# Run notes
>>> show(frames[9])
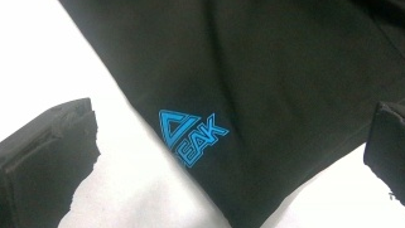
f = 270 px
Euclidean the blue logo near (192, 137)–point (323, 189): 2.8in.
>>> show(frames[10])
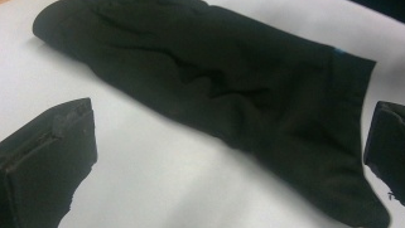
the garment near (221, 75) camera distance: 11.1in.
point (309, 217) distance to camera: 8.4in.
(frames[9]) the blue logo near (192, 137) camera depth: 5.2in.
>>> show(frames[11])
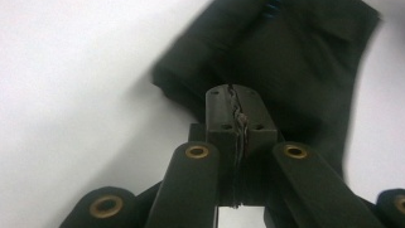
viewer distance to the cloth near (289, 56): 7.8in.
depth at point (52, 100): 6.5in.
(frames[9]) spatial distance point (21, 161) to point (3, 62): 4.7in.
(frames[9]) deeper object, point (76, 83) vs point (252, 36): Point (252, 36).
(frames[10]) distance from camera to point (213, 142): 9.5in.
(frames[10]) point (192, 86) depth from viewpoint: 10.0in.
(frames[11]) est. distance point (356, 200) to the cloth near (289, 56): 6.3in.
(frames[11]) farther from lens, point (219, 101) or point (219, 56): Point (219, 56).
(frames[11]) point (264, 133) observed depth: 3.1in.
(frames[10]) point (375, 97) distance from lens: 12.0in.
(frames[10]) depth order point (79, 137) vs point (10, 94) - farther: Point (10, 94).
